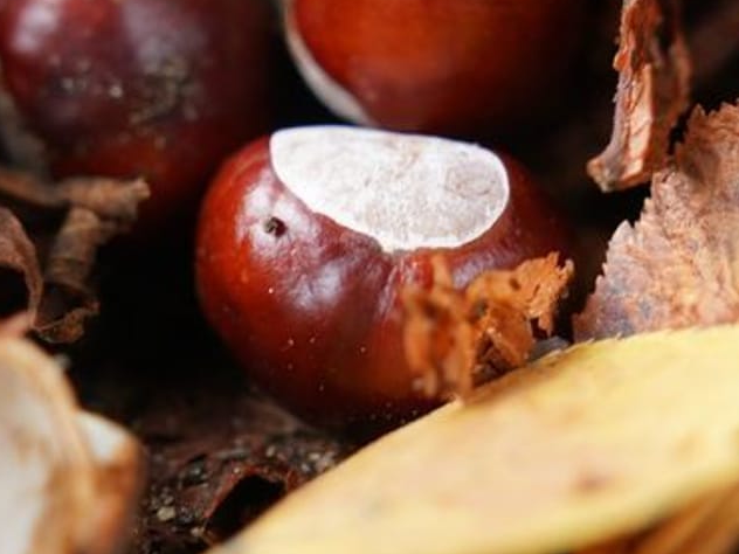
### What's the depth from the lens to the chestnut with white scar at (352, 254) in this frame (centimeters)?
~20.0 centimeters.

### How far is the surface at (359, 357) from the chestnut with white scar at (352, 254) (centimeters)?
~0.9 centimeters.

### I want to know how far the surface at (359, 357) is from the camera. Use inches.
~7.9 inches.

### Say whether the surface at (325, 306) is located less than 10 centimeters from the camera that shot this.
No.

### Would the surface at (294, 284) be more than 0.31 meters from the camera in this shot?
No.

